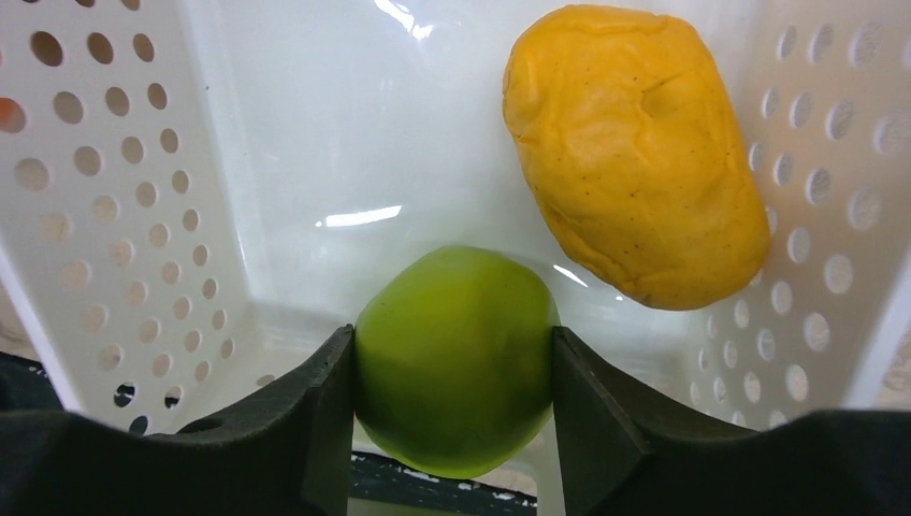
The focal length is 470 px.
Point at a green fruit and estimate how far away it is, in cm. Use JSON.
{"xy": [457, 323], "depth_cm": 12.6}
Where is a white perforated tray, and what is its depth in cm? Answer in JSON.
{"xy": [257, 147], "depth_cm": 18.2}
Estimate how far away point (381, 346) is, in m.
0.13
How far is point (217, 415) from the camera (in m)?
0.08
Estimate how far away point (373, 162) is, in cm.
17.8
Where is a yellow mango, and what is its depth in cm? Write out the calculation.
Pixel: (618, 112)
Opposite edges: (532, 192), (736, 120)
Size in pixels = √((736 - 532)² + (192 - 120)²) = 216 px
True size ≈ 5.1 cm
Distance = focal length × true size / size in pixels = 470 × 5.1 / 216 = 11.1 cm
